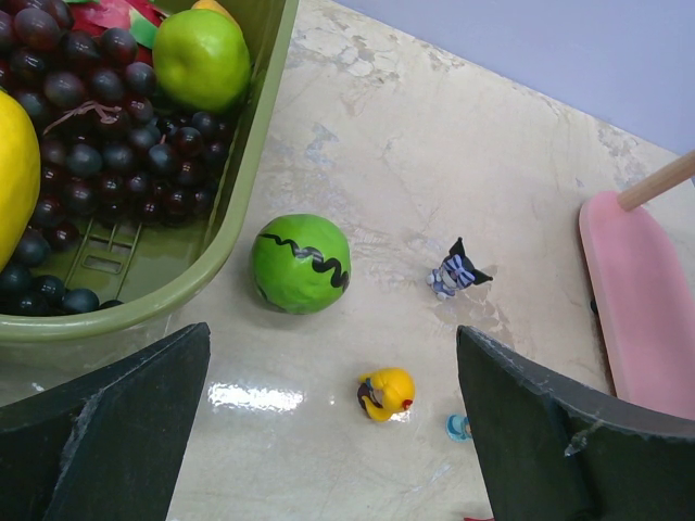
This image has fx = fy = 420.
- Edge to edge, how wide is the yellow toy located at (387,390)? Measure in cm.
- 3.3 cm
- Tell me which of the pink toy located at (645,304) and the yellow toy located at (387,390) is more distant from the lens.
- the pink toy
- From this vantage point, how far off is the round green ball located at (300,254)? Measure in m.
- 0.306 m
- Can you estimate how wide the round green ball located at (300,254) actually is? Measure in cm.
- 7.4 cm
